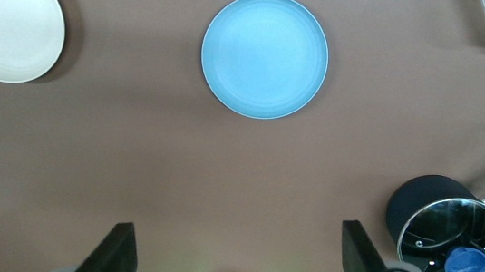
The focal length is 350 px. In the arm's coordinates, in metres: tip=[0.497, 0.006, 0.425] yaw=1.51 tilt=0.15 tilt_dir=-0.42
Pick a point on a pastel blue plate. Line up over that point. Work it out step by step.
Pastel blue plate: pixel (265, 55)
Where the gripper would land: (268, 67)
Error right in the picture ≈ -0.004 m
Error up in the picture ≈ 0.020 m
Picture right, in the arm's axes = (cos(yaw), sin(yaw)) = (cos(1.51), sin(1.51)) = (0.061, 0.998)
Picture up, in the arm's axes = (-sin(yaw), cos(yaw)) = (-0.998, 0.061)
Move = error right × picture right + error up × picture up = -0.004 × (0.061, 0.998) + 0.020 × (-0.998, 0.061) = (-0.020, -0.003) m
New position = tip + move = (0.497, 0.006) + (-0.020, -0.003) = (0.477, 0.003) m
Length of the move = √((-0.020)² + (-0.003)²) = 0.02022 m
Already lined up (within 0.02 m)? 0.02022 ≥ 0.02, so no
